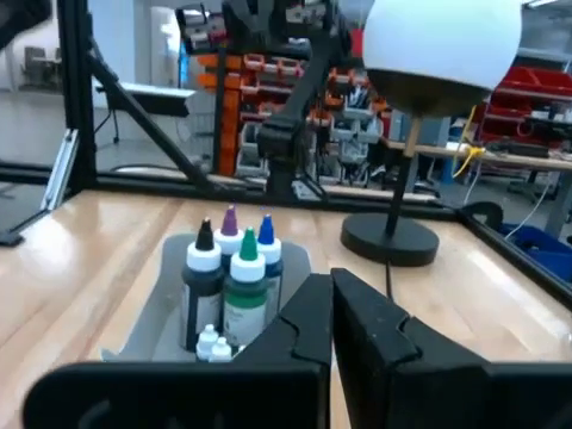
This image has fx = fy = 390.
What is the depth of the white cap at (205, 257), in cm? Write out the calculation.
Actual span ≈ 2.7 cm
Endpoints: (186, 257), (219, 257)
Span in pixels = 219 − 186 = 33 px
Depth = focal length × actual span ÷ span in pixels = 390 × 2.7 ÷ 33 = 31.9 cm
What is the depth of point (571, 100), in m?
3.650
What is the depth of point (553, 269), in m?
2.419
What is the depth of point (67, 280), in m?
0.425
